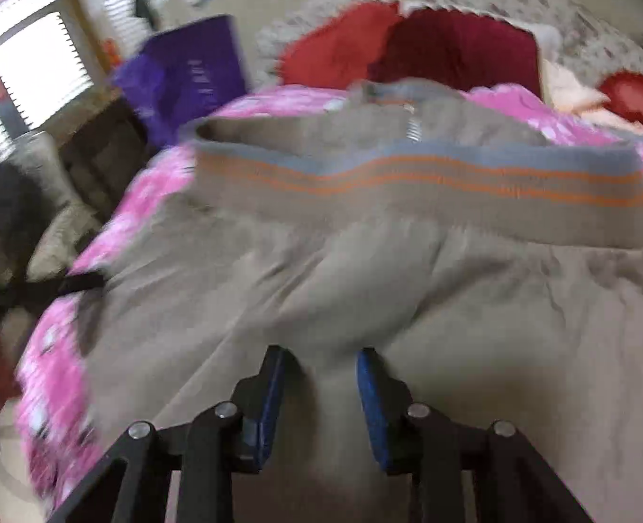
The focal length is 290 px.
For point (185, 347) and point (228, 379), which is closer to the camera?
point (228, 379)

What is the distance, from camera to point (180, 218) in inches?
8.94

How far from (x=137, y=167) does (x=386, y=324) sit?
8.948 feet

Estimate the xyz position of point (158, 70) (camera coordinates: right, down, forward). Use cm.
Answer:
(-34.6, -41.9, 45.5)

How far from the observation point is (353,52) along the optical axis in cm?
60.2

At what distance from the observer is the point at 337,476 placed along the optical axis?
0.09 meters

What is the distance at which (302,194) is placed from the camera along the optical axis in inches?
7.32

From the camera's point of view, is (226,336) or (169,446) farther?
(226,336)

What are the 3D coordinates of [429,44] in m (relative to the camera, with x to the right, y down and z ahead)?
(0.238, -0.487, 0.480)

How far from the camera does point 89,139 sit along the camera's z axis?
3.843 feet

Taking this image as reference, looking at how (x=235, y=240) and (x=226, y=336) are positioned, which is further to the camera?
(x=235, y=240)

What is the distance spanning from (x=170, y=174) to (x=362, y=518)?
1.449ft

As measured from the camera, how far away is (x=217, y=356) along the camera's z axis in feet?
0.43

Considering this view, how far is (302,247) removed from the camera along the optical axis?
0.17 metres

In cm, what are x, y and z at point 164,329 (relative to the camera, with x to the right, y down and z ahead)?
(-9.7, 4.1, 15.7)

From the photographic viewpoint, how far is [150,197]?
370 millimetres

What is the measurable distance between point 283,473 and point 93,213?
5.849ft

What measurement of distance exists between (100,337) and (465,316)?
23.8cm

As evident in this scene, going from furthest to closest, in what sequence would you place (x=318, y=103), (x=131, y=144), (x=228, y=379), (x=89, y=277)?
(x=131, y=144) → (x=318, y=103) → (x=89, y=277) → (x=228, y=379)

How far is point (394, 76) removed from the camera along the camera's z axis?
561mm

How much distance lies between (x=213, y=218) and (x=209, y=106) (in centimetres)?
51.4

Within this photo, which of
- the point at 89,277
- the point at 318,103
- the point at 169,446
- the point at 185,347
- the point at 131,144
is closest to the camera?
the point at 169,446

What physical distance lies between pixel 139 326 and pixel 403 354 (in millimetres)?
165
